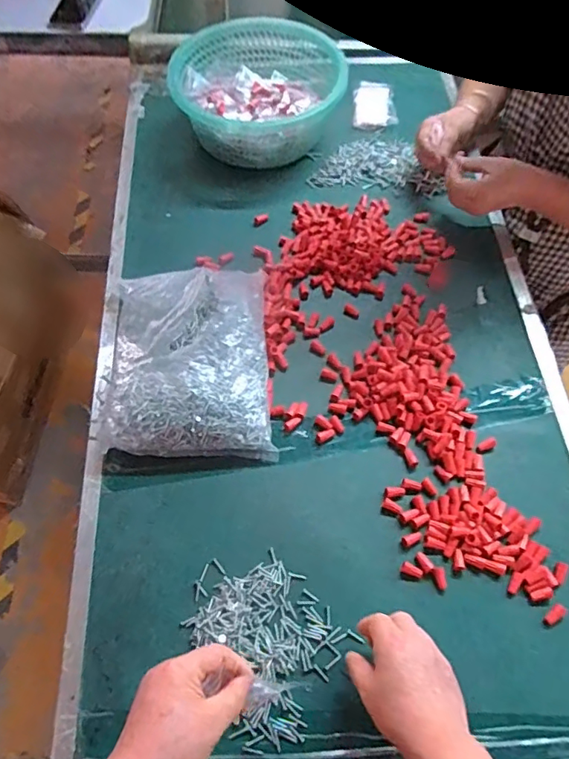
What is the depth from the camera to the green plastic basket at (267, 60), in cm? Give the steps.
Opposite edges: (166, 86), (347, 86)
Real span parallel to the image plane ≈ 29.9 cm
Span in pixels = 347 - 166 = 181 px
Focal length ≈ 520 px
Distance = focal length · real span / span in pixels = 520 · 29.9 / 181 = 85.9 cm
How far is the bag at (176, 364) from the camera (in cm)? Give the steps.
Opposite edges: (194, 268), (194, 458)
Real span parallel to the image plane ≈ 23.7 cm
Span in pixels = 458 - 268 = 190 px
Distance = focal length · real span / span in pixels = 520 · 23.7 / 190 = 64.9 cm
